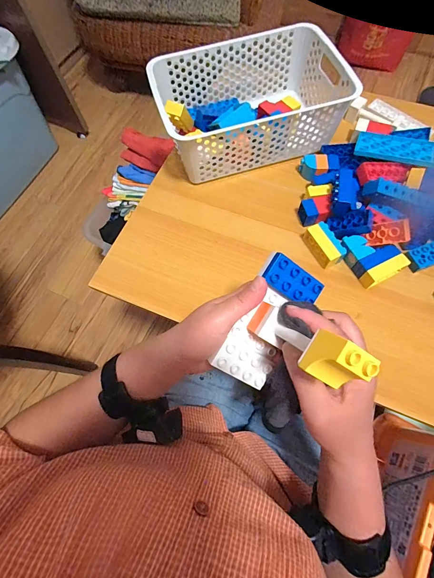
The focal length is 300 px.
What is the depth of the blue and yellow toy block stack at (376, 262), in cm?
44.5
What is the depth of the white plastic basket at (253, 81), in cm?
52.3
